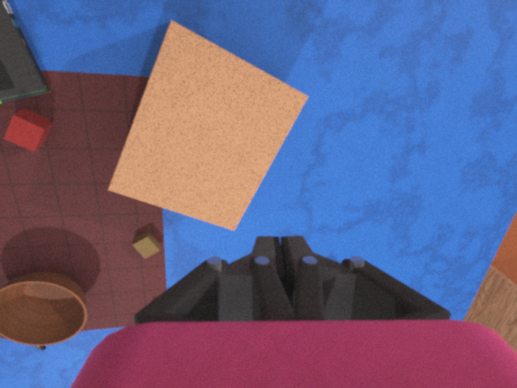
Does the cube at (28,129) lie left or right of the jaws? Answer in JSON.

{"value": "left"}

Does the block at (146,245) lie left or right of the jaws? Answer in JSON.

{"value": "left"}

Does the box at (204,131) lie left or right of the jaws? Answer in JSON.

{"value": "left"}

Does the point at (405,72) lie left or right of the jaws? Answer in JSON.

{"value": "right"}

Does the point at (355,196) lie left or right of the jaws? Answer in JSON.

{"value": "right"}

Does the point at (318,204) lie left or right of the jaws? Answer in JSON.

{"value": "right"}

